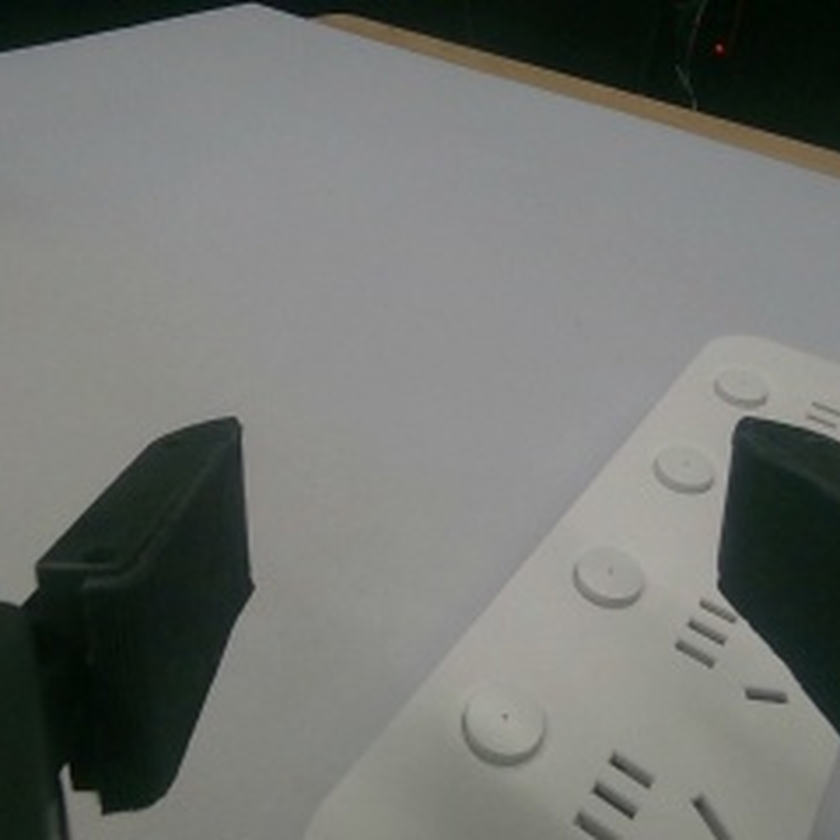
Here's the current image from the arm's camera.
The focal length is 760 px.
(1) Poking the power strip so it moves away from the image's vertical centre line: left or right side?
Solution: left
(2) If the robot shifts sideways to the camera's right, does it go away from or toward the power strip?
Solution: toward
